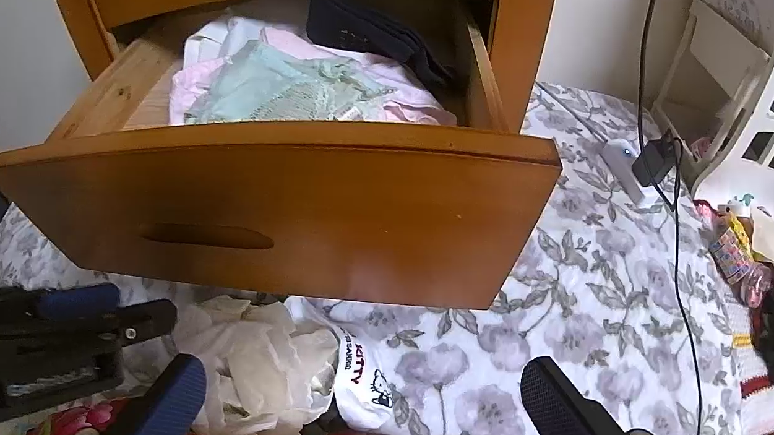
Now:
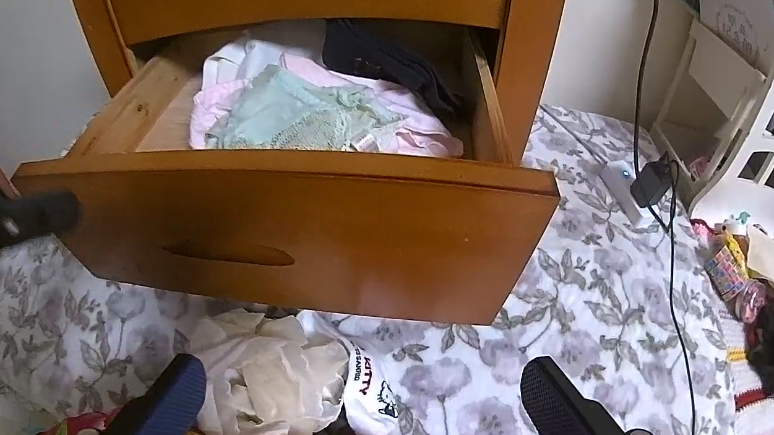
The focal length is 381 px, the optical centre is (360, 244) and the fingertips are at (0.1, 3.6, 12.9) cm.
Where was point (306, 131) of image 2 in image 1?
[286, 105]
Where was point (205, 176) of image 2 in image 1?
[182, 154]
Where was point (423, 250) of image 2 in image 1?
[415, 228]
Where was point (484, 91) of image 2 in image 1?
[477, 60]
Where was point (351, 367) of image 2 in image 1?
[341, 355]
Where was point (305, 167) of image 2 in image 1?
[285, 139]
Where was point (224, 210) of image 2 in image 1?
[205, 191]
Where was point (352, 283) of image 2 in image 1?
[341, 265]
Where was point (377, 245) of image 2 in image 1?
[364, 223]
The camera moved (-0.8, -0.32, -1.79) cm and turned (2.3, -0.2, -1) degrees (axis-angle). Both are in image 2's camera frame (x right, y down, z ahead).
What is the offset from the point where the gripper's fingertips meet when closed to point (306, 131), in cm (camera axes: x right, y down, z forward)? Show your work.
Same point in image 1: (286, 105)
Lens distortion: too large to triangulate
Depth by eye ~ 24.5 cm
Right of the camera ~ -3.6 cm
Down from the camera ~ -7.6 cm
From the fingertips = (right, down, depth) - fingertips = (-3.6, -7.6, 24.5) - (0.1, 3.6, 12.9) = (-3.7, -11.2, 11.6) cm
Would the fingertips close on that exact spot? no
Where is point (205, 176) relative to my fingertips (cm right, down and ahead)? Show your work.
Same point in image 1: (182, 154)
Lens distortion: too large to triangulate
Depth by eye ~ 18.4 cm
Right of the camera ~ -8.1 cm
Down from the camera ~ -3.5 cm
From the fingertips = (right, down, depth) - fingertips = (-8.1, -3.5, 18.4) - (0.1, 3.6, 12.9) = (-8.2, -7.1, 5.5) cm
Would the fingertips close on that exact spot? no
